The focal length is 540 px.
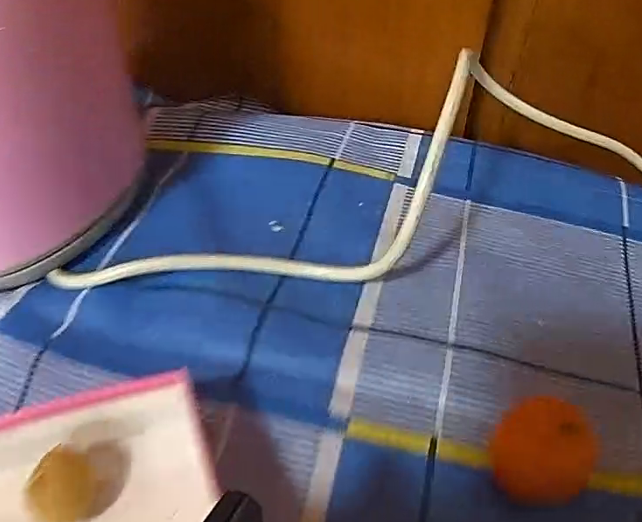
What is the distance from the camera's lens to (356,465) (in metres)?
0.184

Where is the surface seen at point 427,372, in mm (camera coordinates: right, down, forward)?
(43, 45, 213)

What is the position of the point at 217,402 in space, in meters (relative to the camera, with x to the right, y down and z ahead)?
(-0.042, 0.053, 0.202)

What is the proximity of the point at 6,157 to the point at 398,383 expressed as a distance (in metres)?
0.203

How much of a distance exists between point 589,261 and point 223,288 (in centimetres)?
18.9

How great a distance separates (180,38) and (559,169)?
0.276 metres

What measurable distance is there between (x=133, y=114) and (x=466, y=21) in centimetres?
20.1

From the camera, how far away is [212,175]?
0.305m

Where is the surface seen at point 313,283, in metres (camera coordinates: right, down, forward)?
(-0.003, 0.010, 0.246)

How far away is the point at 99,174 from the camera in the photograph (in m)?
0.255

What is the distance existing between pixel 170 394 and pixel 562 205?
0.778 ft

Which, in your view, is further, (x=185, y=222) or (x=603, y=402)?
(x=185, y=222)

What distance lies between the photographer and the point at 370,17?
1.048ft

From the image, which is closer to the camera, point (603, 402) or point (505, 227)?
point (603, 402)

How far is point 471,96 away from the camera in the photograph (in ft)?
1.112

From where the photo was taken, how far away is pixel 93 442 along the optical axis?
6.98 inches

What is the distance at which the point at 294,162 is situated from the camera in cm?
31.0

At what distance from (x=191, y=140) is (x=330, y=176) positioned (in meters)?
0.097

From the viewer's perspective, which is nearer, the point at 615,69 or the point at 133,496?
the point at 133,496

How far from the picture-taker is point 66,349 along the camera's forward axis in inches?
8.69

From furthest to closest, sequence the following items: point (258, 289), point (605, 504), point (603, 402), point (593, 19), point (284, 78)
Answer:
1. point (284, 78)
2. point (593, 19)
3. point (258, 289)
4. point (603, 402)
5. point (605, 504)

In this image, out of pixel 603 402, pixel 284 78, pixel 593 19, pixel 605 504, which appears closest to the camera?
pixel 605 504

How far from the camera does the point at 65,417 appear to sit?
6.80 inches
